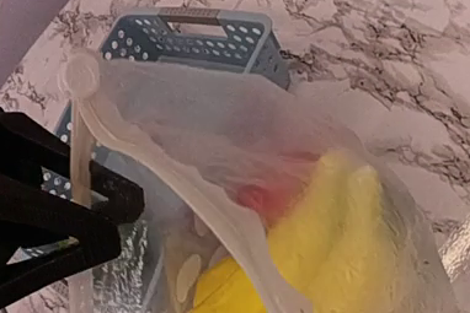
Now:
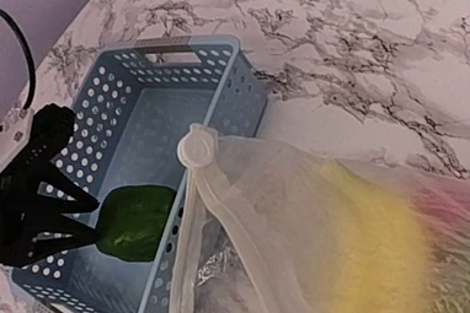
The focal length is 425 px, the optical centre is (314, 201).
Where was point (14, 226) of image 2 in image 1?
moved
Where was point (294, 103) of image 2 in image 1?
[320, 85]
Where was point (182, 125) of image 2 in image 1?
hidden
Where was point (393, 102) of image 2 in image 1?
[420, 91]
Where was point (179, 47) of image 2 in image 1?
[206, 19]
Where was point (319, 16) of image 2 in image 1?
[346, 0]
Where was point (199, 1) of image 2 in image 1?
out of view
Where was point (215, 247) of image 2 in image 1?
hidden
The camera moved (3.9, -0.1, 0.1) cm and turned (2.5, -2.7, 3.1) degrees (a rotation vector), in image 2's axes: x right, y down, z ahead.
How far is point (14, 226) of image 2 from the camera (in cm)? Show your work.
In image 1: it moved, so can't triangulate
Depth by eye: about 27.7 cm
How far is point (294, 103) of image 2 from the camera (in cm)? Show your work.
In image 1: (320, 85)
Lens distortion: small
With the camera's turn undone = (320, 85) rotated by (-2.5, 2.7, -3.1) degrees = (334, 104)
Parallax in x = 334 - 294 = 40 px
Pixels from centre = 334 - 314 = 20 px
Depth = (focal length * move right - pixels from centre * move ahead) / parallax = (425 * 3.9 - 20 * 0.1) / 40 = (1657.5 - 2) / 40 = 1655.5 / 40 = 41.4 cm
